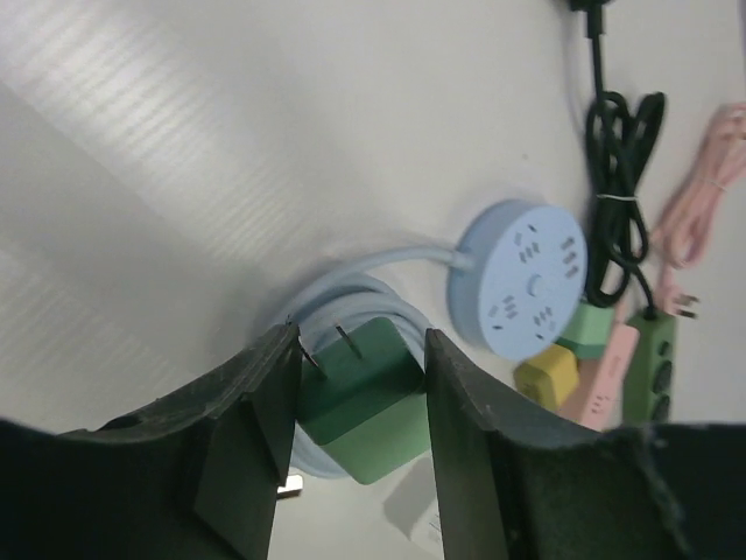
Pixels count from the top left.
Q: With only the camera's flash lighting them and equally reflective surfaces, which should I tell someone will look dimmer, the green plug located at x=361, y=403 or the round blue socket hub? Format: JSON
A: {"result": "the round blue socket hub"}
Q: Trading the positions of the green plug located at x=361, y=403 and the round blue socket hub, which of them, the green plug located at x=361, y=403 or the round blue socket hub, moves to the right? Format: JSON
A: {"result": "the green plug"}
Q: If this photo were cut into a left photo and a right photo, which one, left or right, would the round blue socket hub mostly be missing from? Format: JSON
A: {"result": "left"}
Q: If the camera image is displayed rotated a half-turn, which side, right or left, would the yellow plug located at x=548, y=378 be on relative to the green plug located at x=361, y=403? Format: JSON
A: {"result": "left"}
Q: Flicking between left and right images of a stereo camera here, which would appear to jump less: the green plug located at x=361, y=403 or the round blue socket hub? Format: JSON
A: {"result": "the round blue socket hub"}
